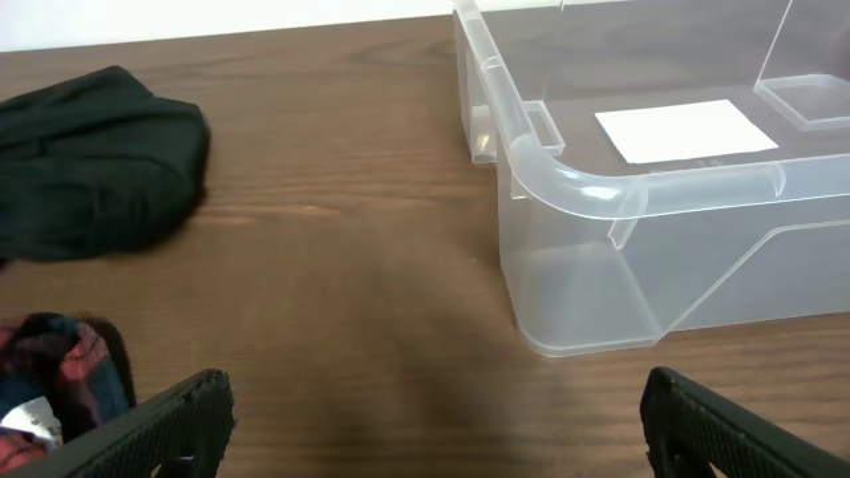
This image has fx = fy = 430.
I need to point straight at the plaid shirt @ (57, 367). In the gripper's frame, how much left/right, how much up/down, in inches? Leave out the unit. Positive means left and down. [+7.7, +3.5]
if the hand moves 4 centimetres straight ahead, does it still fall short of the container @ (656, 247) yes
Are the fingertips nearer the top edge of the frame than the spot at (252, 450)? yes
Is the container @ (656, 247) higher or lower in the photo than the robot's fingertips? higher
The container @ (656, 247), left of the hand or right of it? right
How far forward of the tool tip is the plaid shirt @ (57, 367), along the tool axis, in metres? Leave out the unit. 0.102
